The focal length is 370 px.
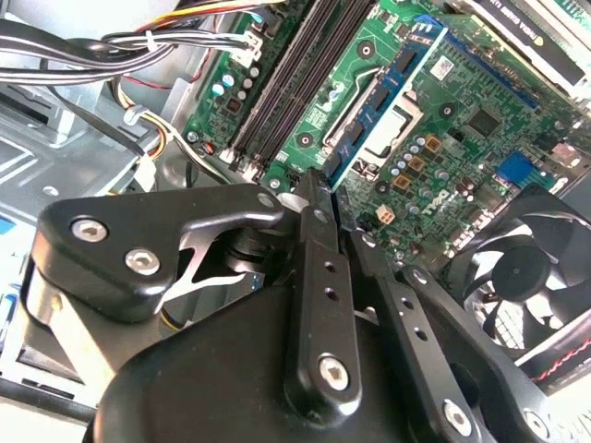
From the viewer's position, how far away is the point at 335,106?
264mm

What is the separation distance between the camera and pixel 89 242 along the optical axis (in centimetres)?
7.1

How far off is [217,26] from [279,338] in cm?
23.5

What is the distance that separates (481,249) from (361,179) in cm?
10.2

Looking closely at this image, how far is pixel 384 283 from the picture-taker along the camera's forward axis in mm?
99

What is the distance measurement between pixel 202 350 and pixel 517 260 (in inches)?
8.69

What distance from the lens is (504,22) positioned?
17.5cm

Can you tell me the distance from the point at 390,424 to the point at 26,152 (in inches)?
7.72

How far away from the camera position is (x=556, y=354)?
0.185 meters

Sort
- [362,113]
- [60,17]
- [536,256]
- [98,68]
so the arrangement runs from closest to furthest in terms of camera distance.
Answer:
1. [362,113]
2. [98,68]
3. [536,256]
4. [60,17]

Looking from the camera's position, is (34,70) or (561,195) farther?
(561,195)

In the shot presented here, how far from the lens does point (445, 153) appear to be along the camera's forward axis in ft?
0.927

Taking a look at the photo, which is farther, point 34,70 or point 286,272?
point 34,70

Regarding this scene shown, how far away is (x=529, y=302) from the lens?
8.17 inches

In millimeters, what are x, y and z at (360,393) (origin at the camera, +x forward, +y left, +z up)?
(64, -12, -31)

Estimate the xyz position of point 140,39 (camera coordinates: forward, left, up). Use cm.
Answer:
(18.9, 8.0, 9.4)

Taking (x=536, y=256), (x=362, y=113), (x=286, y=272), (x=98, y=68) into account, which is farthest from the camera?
(x=536, y=256)

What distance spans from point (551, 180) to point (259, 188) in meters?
0.240

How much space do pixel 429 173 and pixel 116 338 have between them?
0.270 meters

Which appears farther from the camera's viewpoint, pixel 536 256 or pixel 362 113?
pixel 536 256

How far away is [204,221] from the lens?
0.306 ft

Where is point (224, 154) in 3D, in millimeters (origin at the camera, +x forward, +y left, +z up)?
(263, 50, 46)

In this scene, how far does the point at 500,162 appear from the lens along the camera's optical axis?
286 millimetres
